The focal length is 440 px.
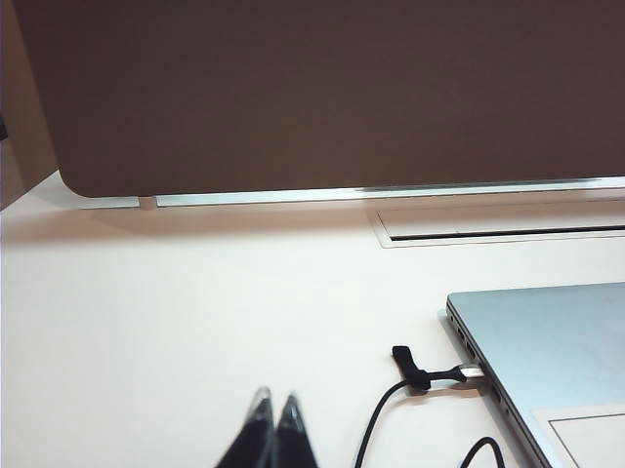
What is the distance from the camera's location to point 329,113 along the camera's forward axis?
57.7cm

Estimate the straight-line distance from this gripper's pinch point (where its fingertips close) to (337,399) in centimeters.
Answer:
23.2

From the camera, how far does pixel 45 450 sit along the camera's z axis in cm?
27.8

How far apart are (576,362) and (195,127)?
48.5 centimetres

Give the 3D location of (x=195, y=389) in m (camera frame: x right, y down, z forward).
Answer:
(-0.091, 0.112, 0.323)

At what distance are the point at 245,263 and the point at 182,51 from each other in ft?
0.862

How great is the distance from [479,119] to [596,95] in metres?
0.158

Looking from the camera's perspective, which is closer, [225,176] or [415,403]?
[415,403]

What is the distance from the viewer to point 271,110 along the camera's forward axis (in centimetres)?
56.8

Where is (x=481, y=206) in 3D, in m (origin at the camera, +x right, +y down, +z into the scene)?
(0.227, -0.041, 0.627)

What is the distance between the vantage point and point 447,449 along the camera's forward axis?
10.83 inches

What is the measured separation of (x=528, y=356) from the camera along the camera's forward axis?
0.319 metres

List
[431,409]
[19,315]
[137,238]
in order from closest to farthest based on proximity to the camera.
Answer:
1. [431,409]
2. [19,315]
3. [137,238]

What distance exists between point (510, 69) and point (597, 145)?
7.34 inches

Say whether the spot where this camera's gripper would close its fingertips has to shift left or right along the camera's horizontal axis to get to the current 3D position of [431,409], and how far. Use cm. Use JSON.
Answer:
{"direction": "right", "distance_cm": 8.4}

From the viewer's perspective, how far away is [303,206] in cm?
63.6

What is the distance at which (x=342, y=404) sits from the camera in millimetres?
309

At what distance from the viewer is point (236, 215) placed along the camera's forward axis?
609 millimetres

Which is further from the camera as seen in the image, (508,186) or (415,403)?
(508,186)

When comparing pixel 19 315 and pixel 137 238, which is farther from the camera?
pixel 137 238

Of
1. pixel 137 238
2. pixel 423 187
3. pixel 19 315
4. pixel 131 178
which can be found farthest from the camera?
pixel 423 187

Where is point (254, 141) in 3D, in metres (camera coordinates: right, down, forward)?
(-0.088, -0.124, 0.588)

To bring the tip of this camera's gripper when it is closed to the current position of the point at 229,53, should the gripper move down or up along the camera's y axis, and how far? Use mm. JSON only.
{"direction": "up", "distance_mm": 254}

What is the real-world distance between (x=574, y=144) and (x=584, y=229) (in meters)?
0.147

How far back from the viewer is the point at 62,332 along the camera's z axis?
383 mm

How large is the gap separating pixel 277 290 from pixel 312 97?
26.3 cm

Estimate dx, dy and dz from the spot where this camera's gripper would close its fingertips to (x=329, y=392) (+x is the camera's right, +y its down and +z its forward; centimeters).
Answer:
(1.5, 7.5, 22.4)
